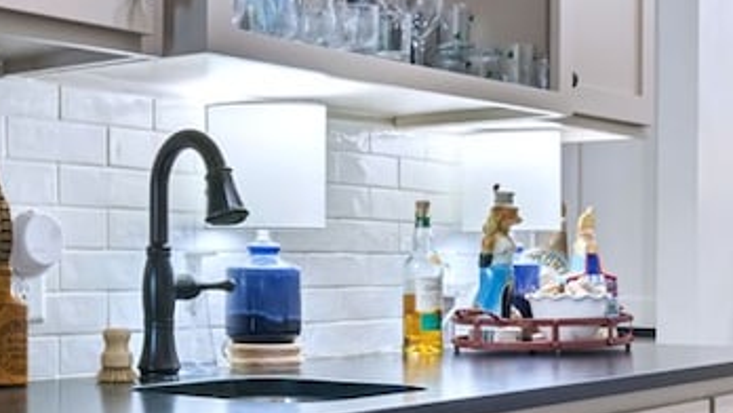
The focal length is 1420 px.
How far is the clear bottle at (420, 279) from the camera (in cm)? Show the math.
Endpoints: (422, 199), (422, 360)
Real size ≈ 31.7 cm
Apparent size = 360 − 199 = 161 px
Distance = focal length × real size ÷ apparent size = 1420 × 31.7 ÷ 161 = 279.6 cm
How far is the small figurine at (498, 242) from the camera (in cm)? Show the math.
Endpoints: (506, 190), (488, 314)
Real size ≈ 26.6 cm
Apparent size = √((506 − 488)² + (314 − 190)²) = 125 px
Distance = focal length × real size ÷ apparent size = 1420 × 26.6 ÷ 125 = 302.2 cm
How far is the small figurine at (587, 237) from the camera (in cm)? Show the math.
Endpoints: (587, 207), (590, 276)
Real size ≈ 15.3 cm
Apparent size = √((590 − 587)² + (276 − 207)²) = 69 px
Distance = focal length × real size ÷ apparent size = 1420 × 15.3 ÷ 69 = 314.9 cm
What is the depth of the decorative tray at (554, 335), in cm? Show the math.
Endpoints: (451, 331), (634, 334)
Real size ≈ 36.4 cm
Apparent size = √((634 − 451)² + (334 − 331)²) = 183 px
Distance = focal length × real size ÷ apparent size = 1420 × 36.4 ÷ 183 = 282.4 cm
